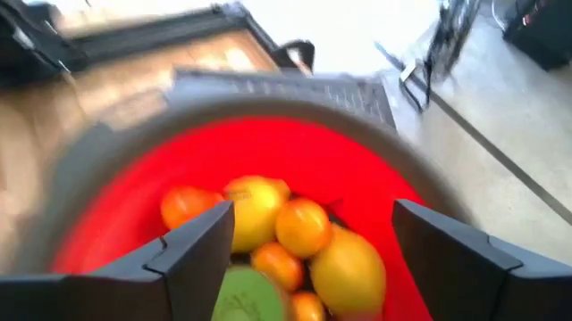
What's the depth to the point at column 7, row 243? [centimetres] 30.7 centimetres.
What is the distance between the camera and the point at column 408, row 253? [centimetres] 9.5 centimetres.
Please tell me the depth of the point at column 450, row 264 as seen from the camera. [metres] 0.075 metres.
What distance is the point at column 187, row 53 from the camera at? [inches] 19.8 inches.
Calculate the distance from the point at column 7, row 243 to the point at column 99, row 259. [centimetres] 27.5 centimetres.
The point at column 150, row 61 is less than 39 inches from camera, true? Yes.
